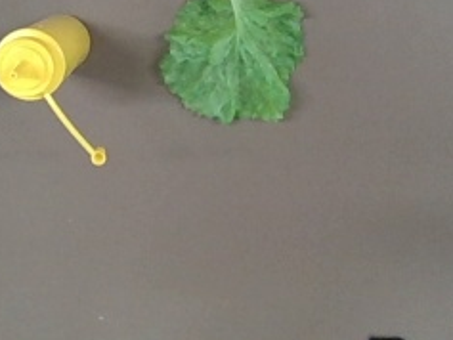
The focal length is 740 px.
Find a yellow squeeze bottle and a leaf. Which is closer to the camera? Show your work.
Yellow squeeze bottle: at (37, 58), depth ≈ 47.6 cm
Leaf: at (232, 58), depth ≈ 60.4 cm
Compare the depths: 47.6 < 60.4
Answer: yellow squeeze bottle
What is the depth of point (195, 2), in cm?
61.3
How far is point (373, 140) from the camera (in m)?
0.635
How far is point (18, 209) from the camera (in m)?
0.655
